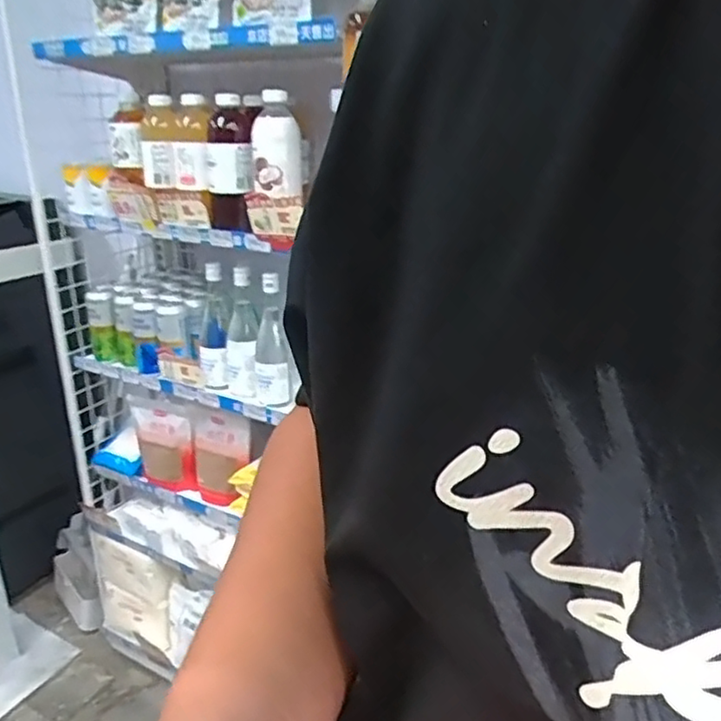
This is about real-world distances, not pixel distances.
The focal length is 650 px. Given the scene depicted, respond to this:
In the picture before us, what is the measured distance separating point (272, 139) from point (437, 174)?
90.6cm

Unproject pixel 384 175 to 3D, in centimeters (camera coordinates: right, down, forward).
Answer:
(0.9, -7.3, 25.3)

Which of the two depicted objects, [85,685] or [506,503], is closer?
[506,503]

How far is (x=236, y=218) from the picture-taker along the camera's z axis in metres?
1.169

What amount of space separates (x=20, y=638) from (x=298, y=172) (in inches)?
60.63

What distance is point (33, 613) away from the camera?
6.304 feet

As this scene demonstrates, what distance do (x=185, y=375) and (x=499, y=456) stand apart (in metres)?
1.156

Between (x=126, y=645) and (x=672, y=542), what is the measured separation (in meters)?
1.814

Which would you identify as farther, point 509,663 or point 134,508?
point 134,508

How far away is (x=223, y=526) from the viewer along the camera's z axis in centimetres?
143.3

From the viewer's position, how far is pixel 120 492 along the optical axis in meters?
1.717

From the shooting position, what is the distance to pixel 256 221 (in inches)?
42.77

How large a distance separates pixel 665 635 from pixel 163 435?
4.491 ft

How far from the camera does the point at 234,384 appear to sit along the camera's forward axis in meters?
1.291

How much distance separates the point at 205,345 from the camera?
1251mm

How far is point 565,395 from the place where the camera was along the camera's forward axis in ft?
0.634

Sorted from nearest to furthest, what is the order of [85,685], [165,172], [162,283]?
1. [165,172]
2. [162,283]
3. [85,685]

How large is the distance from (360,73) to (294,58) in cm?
109.7

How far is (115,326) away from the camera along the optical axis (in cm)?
142.6

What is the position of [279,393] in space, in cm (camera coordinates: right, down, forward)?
(-15.7, 6.5, 125.2)

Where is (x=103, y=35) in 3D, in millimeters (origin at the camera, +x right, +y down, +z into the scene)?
(-494, -624, 1241)

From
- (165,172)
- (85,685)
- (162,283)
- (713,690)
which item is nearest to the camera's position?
(713,690)

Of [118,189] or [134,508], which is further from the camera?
[134,508]
